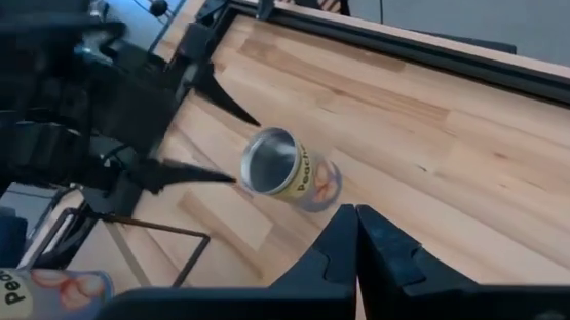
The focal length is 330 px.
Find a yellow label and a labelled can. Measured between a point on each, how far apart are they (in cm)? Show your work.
Yellow label: at (16, 302), depth ~ 23.4 cm
Labelled can: at (53, 300), depth ~ 25.6 cm
Gap across the image ~ 1.1 cm
Depth gap = 25.6 - 23.4 = 2.2 cm
Straight-line distance = sqrt(gap across the image**2 + depth gap**2) = sqrt(1.1**2 + 2.2**2) = 2.5 cm
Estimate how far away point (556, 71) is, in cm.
31.4
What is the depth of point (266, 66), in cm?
52.1
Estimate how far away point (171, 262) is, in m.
0.480
